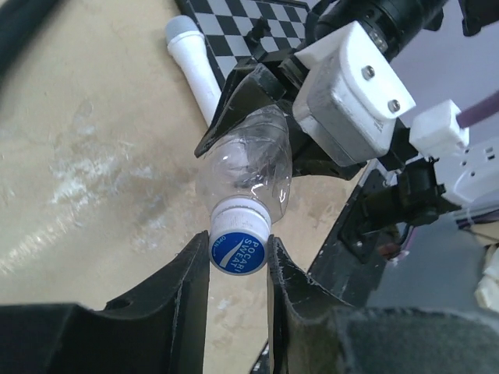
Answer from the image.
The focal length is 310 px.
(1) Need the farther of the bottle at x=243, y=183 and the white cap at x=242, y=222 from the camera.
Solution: The bottle.
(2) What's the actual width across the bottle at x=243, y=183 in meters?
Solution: 0.056 m.
